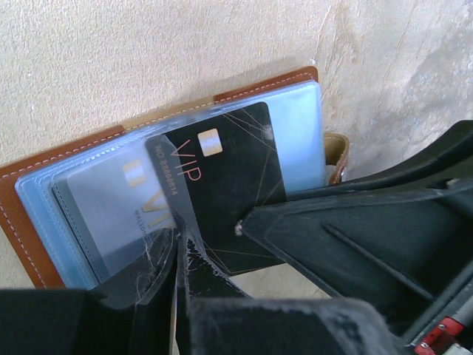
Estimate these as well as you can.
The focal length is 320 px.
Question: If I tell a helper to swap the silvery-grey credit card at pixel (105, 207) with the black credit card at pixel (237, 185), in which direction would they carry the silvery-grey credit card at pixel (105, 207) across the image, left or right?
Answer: right

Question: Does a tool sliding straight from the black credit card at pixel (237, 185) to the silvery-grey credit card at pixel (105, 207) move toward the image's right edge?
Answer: no

